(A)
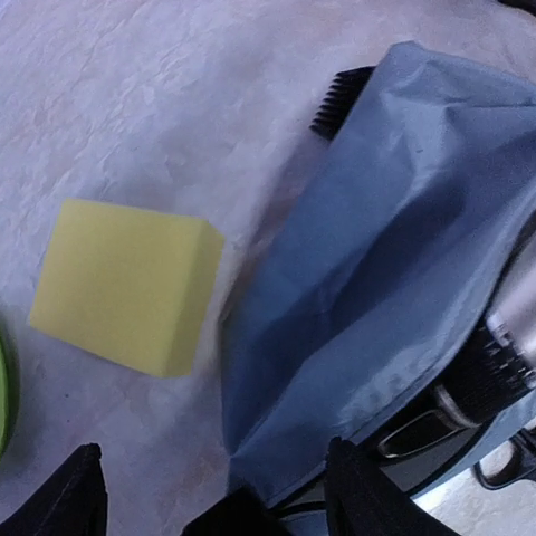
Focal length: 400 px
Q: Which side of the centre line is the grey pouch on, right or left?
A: right
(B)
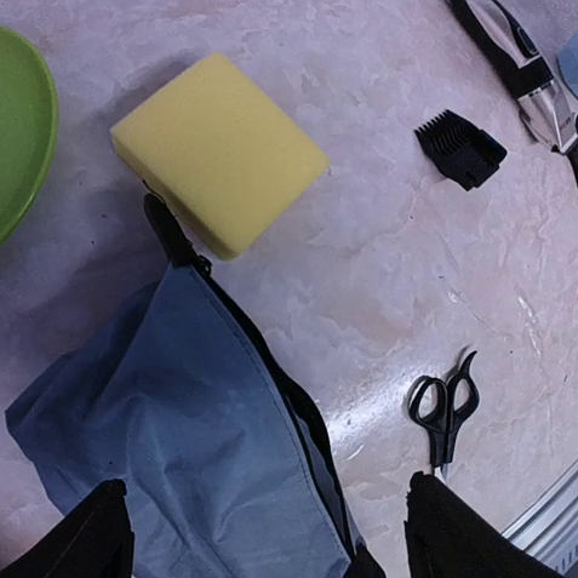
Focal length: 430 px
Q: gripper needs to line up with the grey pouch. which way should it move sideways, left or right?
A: left
